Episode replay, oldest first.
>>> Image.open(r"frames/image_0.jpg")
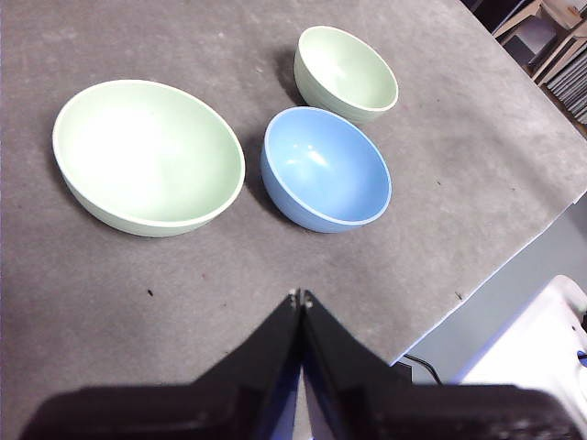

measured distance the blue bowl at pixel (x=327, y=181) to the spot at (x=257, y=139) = 8.8cm
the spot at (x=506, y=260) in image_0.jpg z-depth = 53.2cm
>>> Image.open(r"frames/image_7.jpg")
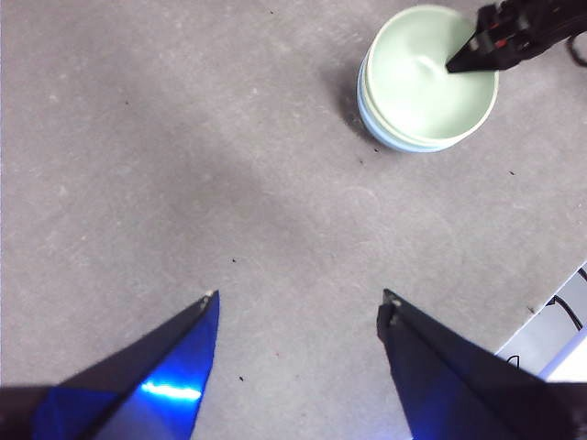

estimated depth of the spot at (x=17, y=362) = 42.2cm
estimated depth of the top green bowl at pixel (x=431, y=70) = 46.1cm
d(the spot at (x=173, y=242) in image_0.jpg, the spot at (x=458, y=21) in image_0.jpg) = 82.8cm
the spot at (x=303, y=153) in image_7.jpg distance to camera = 50.5cm
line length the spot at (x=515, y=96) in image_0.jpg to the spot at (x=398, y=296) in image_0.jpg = 60.1cm
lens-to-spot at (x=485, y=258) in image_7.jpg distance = 47.6cm
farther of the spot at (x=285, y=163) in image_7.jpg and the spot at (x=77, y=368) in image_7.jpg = the spot at (x=285, y=163) in image_7.jpg
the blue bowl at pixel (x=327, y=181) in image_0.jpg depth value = 44.7cm
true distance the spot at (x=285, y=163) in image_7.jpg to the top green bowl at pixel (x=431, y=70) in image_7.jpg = 19.3cm
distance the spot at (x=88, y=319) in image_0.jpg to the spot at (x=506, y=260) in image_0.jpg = 47.6cm
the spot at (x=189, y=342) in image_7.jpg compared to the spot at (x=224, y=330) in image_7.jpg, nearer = the spot at (x=189, y=342) in image_7.jpg
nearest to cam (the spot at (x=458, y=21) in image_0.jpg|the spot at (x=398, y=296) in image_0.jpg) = the spot at (x=398, y=296) in image_0.jpg
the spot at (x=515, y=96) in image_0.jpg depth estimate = 81.7cm
